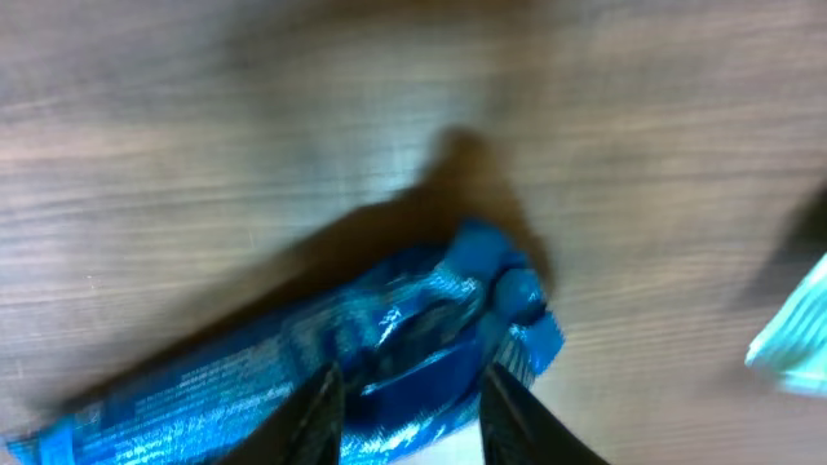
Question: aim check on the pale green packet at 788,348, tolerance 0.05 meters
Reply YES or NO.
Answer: NO

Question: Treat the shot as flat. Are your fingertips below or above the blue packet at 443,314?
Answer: below

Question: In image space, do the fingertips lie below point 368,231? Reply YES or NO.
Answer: YES

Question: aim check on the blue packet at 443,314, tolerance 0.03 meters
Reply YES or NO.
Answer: YES

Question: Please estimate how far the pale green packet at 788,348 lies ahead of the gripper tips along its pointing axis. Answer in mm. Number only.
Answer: 15

